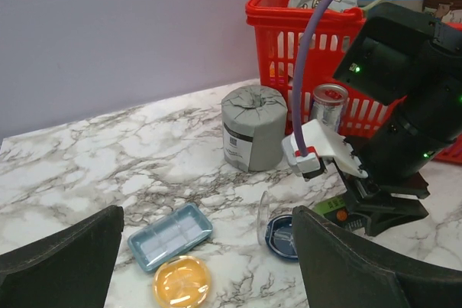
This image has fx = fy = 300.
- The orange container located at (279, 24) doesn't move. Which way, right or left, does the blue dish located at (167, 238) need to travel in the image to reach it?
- Right
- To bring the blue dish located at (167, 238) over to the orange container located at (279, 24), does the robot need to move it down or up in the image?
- Up
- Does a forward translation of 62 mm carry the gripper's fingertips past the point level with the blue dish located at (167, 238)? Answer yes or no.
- No
